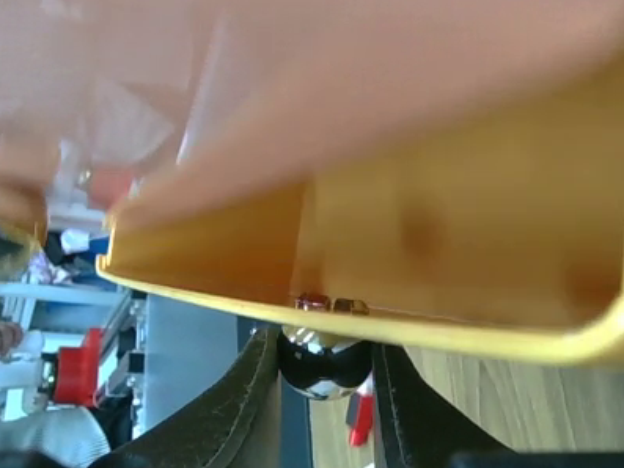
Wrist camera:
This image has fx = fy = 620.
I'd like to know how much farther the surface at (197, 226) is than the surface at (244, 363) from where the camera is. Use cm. 9.7 cm
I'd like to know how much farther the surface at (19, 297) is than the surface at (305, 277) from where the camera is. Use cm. 194.7 cm
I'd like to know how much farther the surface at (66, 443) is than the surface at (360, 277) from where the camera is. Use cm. 91.1 cm
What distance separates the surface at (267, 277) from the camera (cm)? 23.0 cm
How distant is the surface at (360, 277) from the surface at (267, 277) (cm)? 4.3 cm
